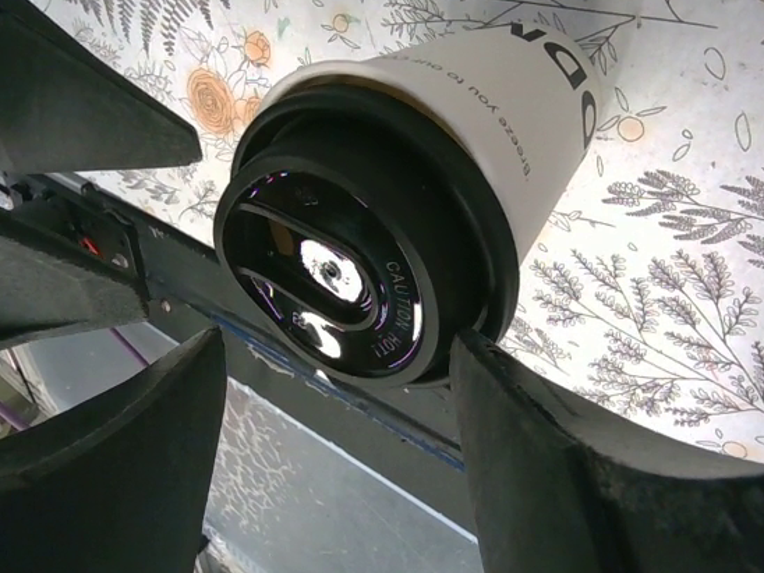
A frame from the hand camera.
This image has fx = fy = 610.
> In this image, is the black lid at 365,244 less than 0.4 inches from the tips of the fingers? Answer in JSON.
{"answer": false}
